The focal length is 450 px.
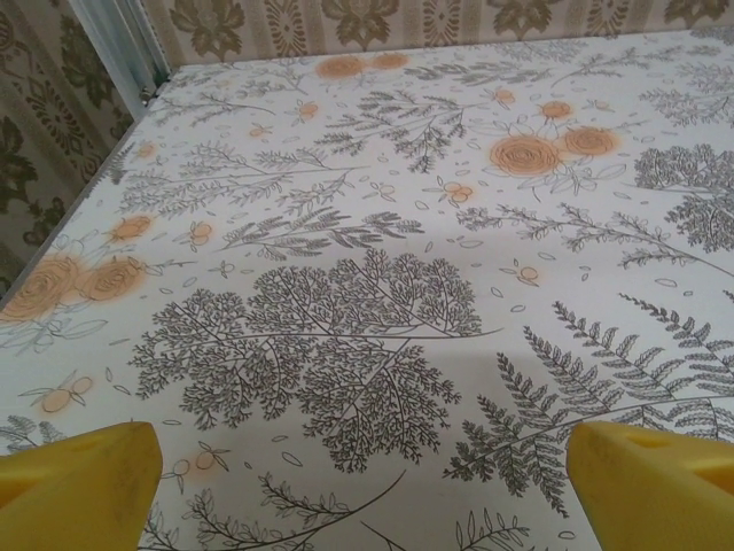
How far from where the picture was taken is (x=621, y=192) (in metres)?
0.238

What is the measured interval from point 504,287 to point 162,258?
0.179 m

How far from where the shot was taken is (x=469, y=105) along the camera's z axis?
1.014 feet

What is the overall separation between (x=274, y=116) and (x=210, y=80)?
0.095 metres

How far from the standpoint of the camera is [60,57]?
0.349 metres

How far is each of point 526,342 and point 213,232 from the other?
0.572 ft

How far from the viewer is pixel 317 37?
1.287ft

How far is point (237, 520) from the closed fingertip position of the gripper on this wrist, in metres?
0.091

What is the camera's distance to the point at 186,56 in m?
0.412

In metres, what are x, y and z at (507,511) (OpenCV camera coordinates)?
(0.045, 0.078, 0.146)

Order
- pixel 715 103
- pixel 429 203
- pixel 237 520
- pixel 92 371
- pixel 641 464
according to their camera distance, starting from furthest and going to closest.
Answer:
1. pixel 715 103
2. pixel 429 203
3. pixel 92 371
4. pixel 237 520
5. pixel 641 464

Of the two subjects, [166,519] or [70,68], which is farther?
[70,68]

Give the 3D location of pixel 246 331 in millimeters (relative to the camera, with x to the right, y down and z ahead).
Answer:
(-57, 25, 204)

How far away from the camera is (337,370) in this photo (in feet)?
0.612

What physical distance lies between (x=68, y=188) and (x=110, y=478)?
1.183 feet

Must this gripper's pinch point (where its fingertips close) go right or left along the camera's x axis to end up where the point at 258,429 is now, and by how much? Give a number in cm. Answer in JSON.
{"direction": "left", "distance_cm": 4.6}

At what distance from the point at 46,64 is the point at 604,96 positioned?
407 millimetres

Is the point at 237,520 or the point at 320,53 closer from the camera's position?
the point at 237,520

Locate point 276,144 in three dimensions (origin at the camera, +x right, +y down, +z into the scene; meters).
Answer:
(-0.064, -0.089, 0.302)

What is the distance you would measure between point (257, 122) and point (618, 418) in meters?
0.288

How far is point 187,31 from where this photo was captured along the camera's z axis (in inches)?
15.62

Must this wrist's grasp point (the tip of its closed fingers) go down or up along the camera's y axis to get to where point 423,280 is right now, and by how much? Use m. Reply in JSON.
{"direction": "up", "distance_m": 0.032}

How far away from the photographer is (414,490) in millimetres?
154

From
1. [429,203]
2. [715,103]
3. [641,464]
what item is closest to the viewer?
[641,464]

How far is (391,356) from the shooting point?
0.188 meters

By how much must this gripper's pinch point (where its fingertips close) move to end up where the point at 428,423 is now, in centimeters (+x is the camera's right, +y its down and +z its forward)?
(2.0, 2.1, 7.5)
